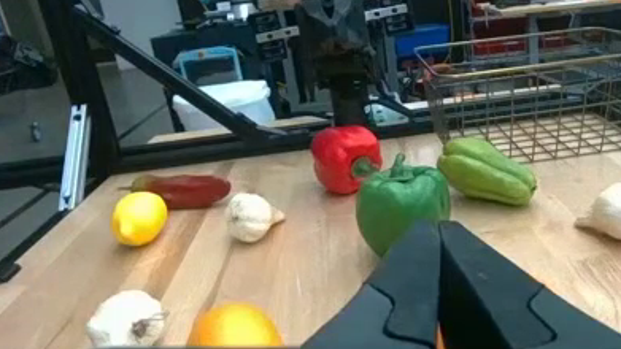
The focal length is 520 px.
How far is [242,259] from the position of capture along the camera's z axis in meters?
0.50

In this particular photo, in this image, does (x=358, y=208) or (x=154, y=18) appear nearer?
(x=358, y=208)

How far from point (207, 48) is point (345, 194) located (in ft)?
7.69

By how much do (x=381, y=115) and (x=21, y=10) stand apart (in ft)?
15.38

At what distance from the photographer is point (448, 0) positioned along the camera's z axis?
3.98 m

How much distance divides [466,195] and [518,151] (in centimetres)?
14.4

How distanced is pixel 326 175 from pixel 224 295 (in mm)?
189

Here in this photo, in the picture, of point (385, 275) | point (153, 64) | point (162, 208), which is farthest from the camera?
point (153, 64)

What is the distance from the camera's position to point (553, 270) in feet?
1.27

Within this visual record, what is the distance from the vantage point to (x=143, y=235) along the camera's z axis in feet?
1.80

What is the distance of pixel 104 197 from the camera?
719 mm

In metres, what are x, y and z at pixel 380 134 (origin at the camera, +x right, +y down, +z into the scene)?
(0.105, -0.060, 0.759)

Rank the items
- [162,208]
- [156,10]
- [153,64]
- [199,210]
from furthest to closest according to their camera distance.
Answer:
[156,10], [153,64], [199,210], [162,208]

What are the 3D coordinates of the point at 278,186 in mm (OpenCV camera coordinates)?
(-36, 14, 656)

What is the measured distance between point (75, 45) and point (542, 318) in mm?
771

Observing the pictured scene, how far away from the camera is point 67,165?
72.4cm

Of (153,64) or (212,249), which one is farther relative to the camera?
(153,64)

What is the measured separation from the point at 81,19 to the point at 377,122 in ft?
1.38

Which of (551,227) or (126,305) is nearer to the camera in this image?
(126,305)

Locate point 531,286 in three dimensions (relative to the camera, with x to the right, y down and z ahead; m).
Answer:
(0.032, 0.016, 0.071)

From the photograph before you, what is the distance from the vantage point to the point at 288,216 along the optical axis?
0.57m

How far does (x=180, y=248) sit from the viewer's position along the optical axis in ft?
1.78

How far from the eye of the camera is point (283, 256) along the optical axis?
1.602 ft
